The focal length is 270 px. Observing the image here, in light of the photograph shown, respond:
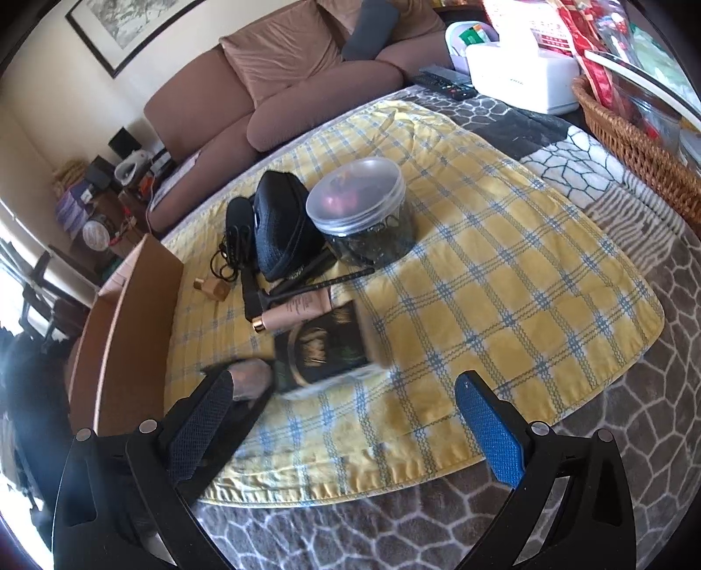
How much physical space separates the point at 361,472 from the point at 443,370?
0.085m

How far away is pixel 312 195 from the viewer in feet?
0.736

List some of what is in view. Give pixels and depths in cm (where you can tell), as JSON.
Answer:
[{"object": "white box", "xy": [522, 75]}, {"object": "clear-lidded jar", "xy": [359, 202]}, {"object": "beige tube", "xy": [294, 311], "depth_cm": 22.9}, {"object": "wicker basket", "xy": [635, 132]}]

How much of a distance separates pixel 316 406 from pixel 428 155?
28.6cm

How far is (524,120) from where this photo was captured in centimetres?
24.5

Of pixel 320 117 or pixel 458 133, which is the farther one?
pixel 320 117

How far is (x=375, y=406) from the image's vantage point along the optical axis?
0.166m

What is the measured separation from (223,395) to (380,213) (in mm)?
154

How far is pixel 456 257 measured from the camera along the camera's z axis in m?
0.199

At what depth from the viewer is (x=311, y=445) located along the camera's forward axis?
168 millimetres

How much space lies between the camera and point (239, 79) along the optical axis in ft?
3.388

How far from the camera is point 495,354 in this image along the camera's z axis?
14.9cm

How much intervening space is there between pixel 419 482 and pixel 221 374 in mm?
128

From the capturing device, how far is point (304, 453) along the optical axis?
16.6 centimetres

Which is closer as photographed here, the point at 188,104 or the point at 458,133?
the point at 458,133

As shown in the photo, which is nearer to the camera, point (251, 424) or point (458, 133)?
point (251, 424)

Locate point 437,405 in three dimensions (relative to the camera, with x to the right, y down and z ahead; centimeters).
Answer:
(5.8, 7.1, 14.9)

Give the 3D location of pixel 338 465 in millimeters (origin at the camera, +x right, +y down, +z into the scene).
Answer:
(-4, 116, 153)
